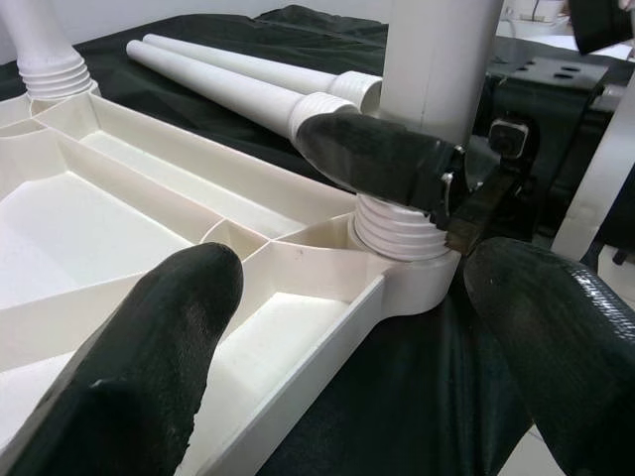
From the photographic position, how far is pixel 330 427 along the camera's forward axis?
0.145 m

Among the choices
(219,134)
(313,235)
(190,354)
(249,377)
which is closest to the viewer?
(190,354)

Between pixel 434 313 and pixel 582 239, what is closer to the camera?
pixel 582 239

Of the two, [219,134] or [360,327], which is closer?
[360,327]

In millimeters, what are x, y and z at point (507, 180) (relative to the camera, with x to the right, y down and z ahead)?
(62, -18, 135)

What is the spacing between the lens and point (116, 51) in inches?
19.41

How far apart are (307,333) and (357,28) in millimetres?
659

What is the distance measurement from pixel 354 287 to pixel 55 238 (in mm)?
173

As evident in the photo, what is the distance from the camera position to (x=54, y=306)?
16.0 centimetres

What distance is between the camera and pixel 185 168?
27.4 cm

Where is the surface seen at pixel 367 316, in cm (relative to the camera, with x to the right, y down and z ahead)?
(1.9, 3.4, 16.9)

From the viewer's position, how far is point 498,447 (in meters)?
0.147

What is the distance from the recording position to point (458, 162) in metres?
0.130

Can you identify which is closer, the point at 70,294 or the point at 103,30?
the point at 70,294

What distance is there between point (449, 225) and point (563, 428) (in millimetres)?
75

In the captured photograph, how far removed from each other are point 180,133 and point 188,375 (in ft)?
0.759

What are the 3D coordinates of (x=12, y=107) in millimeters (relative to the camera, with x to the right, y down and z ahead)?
(-235, -98, 306)

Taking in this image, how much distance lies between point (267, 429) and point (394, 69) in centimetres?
13.3

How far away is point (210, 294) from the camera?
82mm

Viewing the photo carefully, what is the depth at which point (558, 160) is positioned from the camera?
4.95 inches

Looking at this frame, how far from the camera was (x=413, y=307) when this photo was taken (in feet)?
0.594

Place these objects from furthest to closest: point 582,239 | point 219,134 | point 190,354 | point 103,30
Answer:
point 103,30, point 219,134, point 582,239, point 190,354

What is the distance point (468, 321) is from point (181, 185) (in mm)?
194
